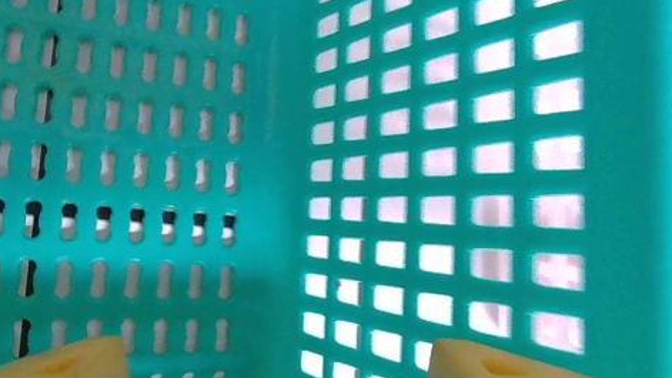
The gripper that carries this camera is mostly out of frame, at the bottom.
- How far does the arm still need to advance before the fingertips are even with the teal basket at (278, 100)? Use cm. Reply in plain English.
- The teal basket is 10.6cm ahead.
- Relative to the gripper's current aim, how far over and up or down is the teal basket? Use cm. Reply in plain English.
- The offset is 0.1cm to the right and 0.7cm up.
